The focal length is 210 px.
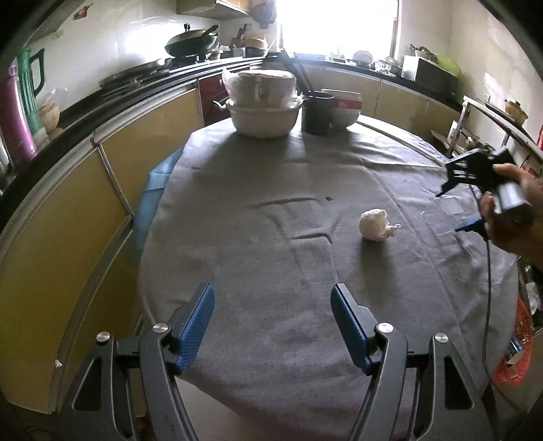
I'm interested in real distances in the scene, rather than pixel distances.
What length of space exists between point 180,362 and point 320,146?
0.46m

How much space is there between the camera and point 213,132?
472 millimetres

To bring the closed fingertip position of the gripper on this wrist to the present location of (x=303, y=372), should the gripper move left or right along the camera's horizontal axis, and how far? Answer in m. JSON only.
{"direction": "right", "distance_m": 0.030}

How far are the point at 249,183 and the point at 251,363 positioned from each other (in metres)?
0.26

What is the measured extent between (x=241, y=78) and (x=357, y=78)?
50.57 inches

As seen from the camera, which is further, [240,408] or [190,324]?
[240,408]

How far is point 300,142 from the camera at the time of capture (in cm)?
43.5

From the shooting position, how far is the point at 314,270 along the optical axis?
0.23m

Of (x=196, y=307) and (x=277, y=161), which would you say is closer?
(x=196, y=307)

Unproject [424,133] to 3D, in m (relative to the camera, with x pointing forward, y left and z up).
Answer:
(1.188, -1.227, 0.789)

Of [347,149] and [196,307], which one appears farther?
[347,149]

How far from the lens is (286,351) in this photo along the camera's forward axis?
0.17 meters

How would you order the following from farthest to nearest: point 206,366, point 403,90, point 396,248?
point 403,90 > point 396,248 > point 206,366

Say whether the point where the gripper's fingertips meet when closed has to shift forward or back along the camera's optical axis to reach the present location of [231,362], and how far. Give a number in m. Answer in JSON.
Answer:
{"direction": "forward", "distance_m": 0.031}

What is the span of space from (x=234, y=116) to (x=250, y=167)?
0.16m

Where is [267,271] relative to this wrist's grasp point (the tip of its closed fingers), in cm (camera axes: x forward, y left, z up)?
(9.8, 0.4, -0.8)

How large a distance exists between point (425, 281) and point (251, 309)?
0.23m

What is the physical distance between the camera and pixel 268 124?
403 millimetres

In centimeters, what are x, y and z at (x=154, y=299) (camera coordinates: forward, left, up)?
(19.7, 13.0, -7.4)

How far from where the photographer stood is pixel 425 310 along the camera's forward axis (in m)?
0.19

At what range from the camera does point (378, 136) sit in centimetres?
50.7

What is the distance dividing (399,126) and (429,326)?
64.25 inches

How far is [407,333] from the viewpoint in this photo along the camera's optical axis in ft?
0.57

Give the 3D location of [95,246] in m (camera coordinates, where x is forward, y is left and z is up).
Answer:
(0.311, 0.359, -0.029)

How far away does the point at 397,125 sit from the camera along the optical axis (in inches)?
48.90

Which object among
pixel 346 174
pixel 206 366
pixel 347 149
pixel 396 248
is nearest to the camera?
pixel 206 366

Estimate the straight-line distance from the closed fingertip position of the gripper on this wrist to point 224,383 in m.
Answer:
0.11
